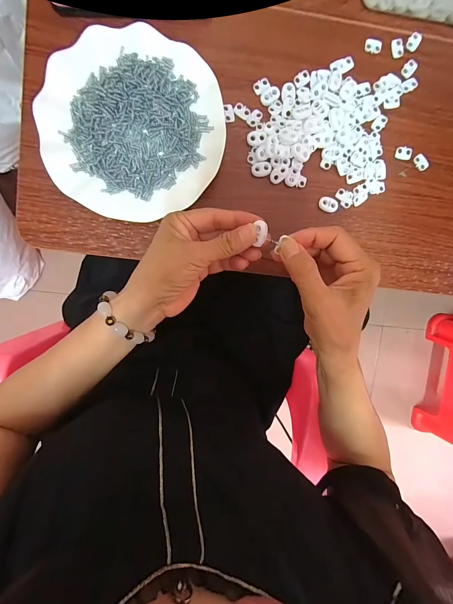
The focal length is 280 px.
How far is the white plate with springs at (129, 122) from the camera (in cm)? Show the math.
Endpoints: (134, 22), (134, 223)
Actual size ~ 21.4 cm
Apparent size = 223 - 22 = 201 px
Distance from the camera = focal length * actual size / apparent size = 280 * 21.4 / 201 = 29.8 cm
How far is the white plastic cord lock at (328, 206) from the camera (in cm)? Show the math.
Endpoints: (318, 205), (338, 205)
Actual size ~ 2.4 cm
Apparent size = 338 - 318 = 20 px
Distance from the camera = focal length * actual size / apparent size = 280 * 2.4 / 20 = 33.6 cm
